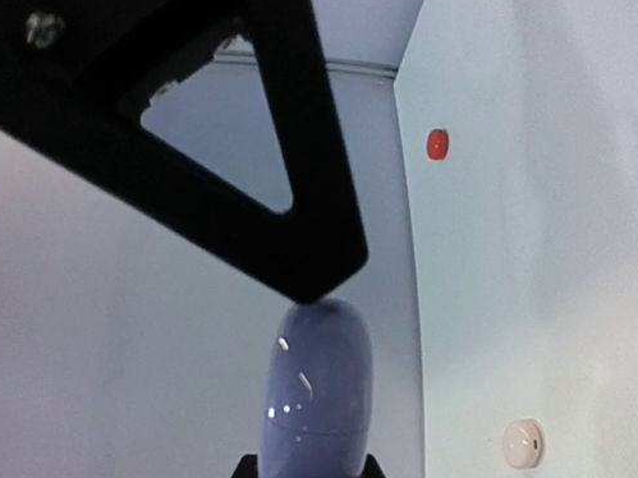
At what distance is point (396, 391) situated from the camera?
0.654 m

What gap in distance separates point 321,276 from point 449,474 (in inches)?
22.47

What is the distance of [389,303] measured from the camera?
2.367 feet

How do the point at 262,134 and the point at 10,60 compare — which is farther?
the point at 262,134

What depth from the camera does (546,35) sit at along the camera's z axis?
1.202 feet

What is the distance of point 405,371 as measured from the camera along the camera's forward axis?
671 millimetres

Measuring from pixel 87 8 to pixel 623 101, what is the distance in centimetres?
35.2

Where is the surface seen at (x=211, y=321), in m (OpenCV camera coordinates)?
(-0.169, 0.130, 0.665)

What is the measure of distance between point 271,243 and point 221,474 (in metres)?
0.615

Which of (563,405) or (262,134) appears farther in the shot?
(262,134)

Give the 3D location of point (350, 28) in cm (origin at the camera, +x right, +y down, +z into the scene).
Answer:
(7.1, -45.5, 87.1)

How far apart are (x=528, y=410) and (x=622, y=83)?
307 mm

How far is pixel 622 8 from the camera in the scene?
25.6 centimetres

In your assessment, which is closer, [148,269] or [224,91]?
[148,269]

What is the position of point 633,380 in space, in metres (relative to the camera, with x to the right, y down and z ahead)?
(0.225, 0.099, 0.245)

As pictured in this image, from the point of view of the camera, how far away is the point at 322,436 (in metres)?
0.067

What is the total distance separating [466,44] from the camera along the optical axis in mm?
559

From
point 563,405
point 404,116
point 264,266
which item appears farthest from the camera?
point 404,116

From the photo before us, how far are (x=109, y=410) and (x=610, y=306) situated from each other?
65.1 centimetres

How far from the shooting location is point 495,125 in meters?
0.483

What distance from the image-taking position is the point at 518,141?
42.9 cm

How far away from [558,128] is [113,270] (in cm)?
67.0

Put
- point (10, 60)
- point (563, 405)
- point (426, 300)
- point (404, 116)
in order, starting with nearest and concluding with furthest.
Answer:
point (10, 60)
point (563, 405)
point (426, 300)
point (404, 116)
